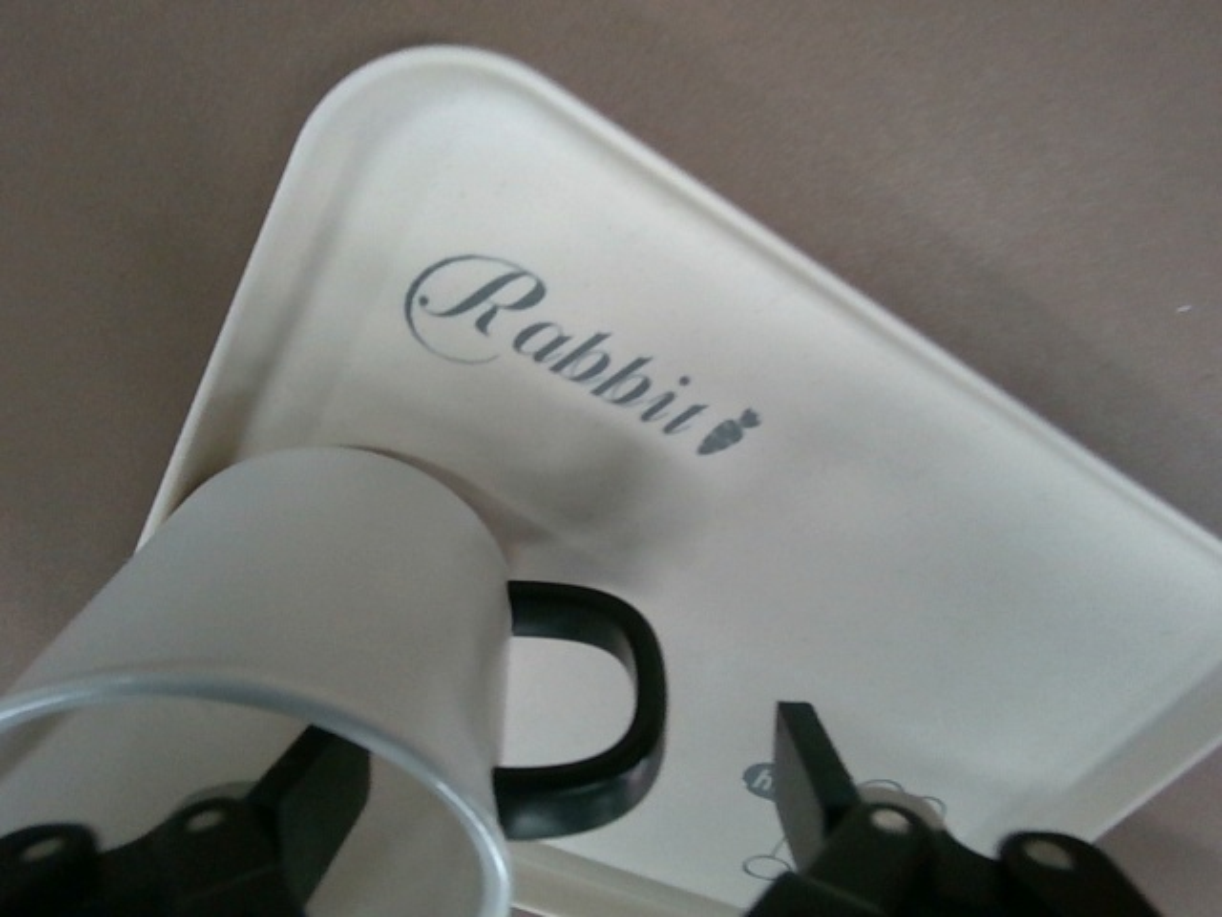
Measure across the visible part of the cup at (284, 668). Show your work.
Real size ~ 10.3 cm
Edges: (80, 615), (658, 765)
Size in pixels = sqrt((658 - 80)**2 + (765 - 615)**2) = 597 px
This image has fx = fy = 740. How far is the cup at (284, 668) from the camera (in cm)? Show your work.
Distance from the camera = focal length * real size / size in pixels = 740 * 10.3 / 597 = 12.8 cm
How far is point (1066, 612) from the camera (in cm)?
21.4
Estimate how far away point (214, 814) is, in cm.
10.9
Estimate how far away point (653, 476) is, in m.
0.186
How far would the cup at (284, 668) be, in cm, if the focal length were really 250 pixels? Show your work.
Distance from the camera = focal length * real size / size in pixels = 250 * 10.3 / 597 = 4.3 cm
